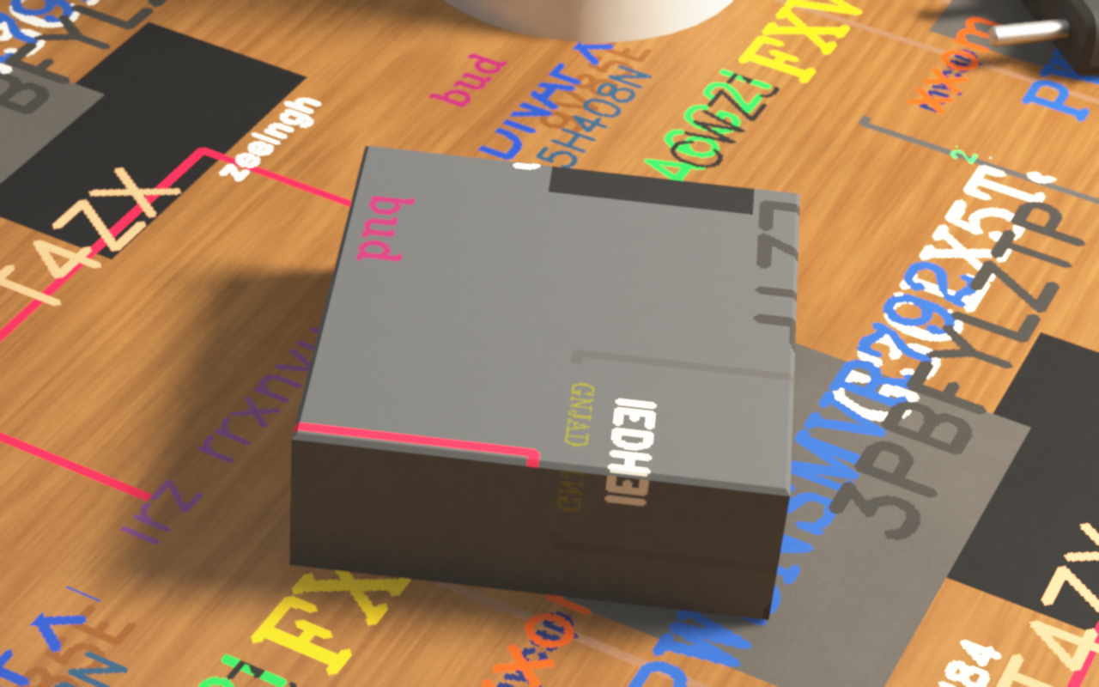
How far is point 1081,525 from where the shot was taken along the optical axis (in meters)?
0.465

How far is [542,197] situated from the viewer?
479mm

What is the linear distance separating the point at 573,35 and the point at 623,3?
0.013m

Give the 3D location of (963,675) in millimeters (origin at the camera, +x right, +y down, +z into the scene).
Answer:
(66, 53, 436)

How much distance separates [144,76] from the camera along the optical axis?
1.803ft

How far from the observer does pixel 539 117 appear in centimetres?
54.8

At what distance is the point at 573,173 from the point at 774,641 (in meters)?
0.096

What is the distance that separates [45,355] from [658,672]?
0.127 metres

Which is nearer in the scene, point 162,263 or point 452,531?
point 452,531

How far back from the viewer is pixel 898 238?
52.5 centimetres

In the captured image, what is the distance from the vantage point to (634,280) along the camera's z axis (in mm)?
462

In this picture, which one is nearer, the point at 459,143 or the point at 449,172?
the point at 449,172

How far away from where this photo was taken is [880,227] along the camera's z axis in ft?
1.730

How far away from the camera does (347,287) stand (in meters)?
0.455

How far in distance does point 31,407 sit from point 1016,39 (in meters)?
0.223

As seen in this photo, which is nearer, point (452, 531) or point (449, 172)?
point (452, 531)

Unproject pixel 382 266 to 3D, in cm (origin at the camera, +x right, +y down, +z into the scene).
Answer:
(-2.8, -1.3, 46.0)

